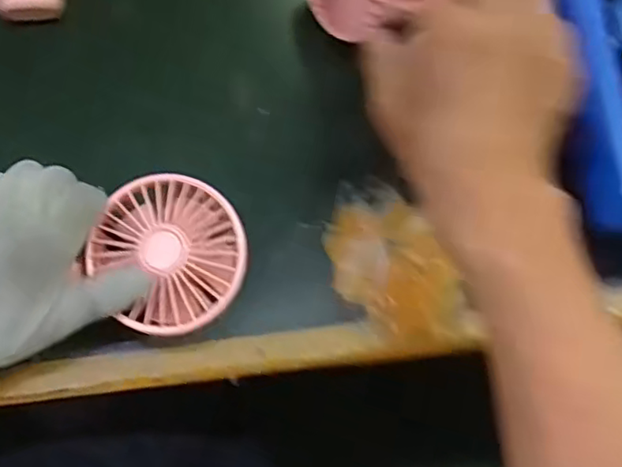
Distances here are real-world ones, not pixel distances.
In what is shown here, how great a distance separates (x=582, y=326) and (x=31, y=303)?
25.2 centimetres

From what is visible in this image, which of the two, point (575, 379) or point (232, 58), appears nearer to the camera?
point (575, 379)

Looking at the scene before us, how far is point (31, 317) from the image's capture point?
0.984ft

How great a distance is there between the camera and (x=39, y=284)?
30.1cm

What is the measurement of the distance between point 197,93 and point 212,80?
0.016 metres

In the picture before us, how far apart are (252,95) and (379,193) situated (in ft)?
0.357

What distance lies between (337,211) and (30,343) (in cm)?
20.3

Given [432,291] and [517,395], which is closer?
[517,395]

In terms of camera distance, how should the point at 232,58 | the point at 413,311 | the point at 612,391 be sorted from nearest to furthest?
the point at 612,391 < the point at 413,311 < the point at 232,58

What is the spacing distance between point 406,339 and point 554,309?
10.3 centimetres

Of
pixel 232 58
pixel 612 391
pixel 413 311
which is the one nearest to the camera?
pixel 612 391

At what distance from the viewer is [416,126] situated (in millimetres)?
325

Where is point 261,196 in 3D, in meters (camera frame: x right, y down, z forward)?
(-0.033, -0.024, 0.407)

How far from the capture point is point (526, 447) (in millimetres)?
313

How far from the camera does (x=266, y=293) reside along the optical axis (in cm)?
38.4

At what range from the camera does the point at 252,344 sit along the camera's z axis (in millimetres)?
373

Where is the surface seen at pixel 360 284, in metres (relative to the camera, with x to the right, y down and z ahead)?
(0.027, 0.029, 0.394)

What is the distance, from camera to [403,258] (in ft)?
1.316

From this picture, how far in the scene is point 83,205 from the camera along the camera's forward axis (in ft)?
1.077

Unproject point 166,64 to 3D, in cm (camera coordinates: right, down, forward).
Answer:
(-9.8, -11.6, 41.7)

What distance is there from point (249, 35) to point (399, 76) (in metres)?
0.145

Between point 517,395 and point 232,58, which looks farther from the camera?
point 232,58

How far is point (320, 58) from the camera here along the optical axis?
17.56 inches
